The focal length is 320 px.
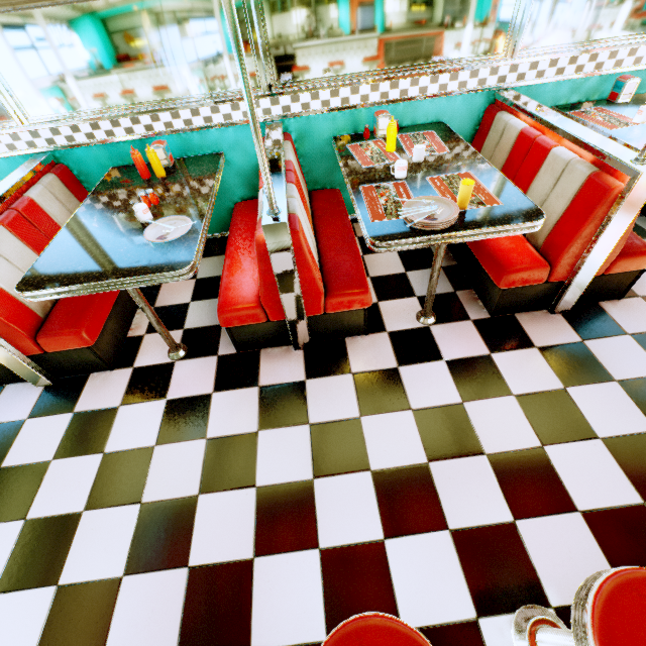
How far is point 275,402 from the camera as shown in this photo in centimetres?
221

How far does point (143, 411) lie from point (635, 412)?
124 inches

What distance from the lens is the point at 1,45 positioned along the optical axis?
2297mm

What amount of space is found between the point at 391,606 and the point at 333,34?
3604 millimetres

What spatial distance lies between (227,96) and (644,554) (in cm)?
388

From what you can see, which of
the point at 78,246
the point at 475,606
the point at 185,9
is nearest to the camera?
the point at 475,606

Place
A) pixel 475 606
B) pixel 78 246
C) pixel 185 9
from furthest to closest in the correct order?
pixel 185 9, pixel 78 246, pixel 475 606

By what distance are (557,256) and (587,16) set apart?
2.04m

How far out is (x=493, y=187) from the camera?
207 centimetres

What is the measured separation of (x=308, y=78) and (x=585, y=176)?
2137 mm

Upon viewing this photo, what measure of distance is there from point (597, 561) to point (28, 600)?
2.75 m

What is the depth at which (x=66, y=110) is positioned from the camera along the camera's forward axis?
2.61 meters

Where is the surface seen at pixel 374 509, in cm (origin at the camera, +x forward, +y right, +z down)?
(173, 28, 100)

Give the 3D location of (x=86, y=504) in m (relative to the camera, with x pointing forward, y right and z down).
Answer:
(1.88, -1.38, 1.05)

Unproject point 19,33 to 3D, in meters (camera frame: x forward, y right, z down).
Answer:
(2.26, -2.12, -2.02)

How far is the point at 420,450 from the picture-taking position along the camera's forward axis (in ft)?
6.26

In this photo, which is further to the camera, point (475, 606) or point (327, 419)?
point (327, 419)

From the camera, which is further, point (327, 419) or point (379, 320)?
point (379, 320)

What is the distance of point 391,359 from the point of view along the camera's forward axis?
235cm

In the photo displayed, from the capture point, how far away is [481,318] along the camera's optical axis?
2.53 m

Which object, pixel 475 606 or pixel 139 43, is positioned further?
pixel 139 43

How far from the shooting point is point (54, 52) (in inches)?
92.6

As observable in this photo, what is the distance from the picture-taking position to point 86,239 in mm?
2092
